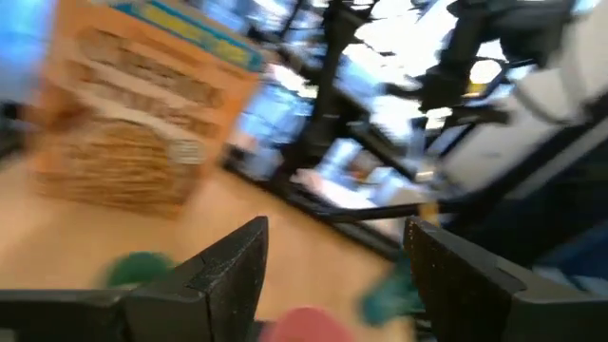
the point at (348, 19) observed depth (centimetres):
54.9
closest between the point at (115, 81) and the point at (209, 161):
point at (115, 81)
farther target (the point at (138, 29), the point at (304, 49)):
point at (304, 49)
